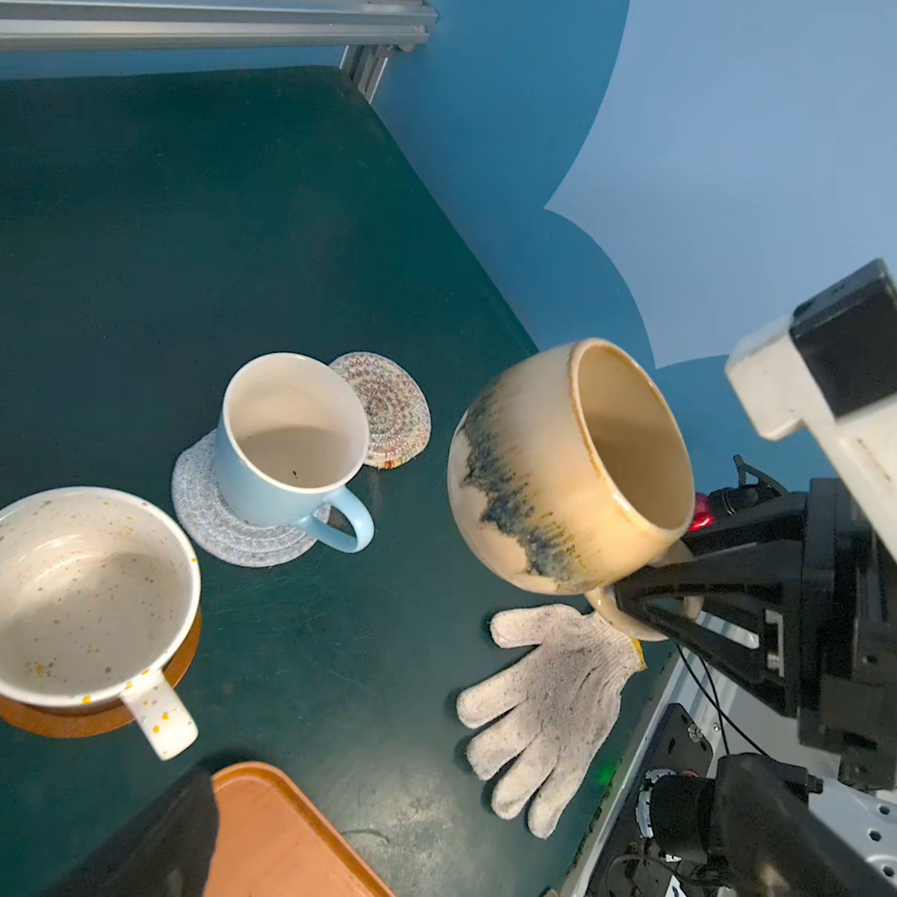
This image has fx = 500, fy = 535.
If I wanted my jaws lined up with the grey-white coaster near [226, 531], how far would I slide sideways? I need it in inches. Leave out the unit. Count right as positive. -6.4
Forward distance along the gripper's axis, fingertips to the grey-white coaster? I need it in inches. Leave out the unit. 9.3
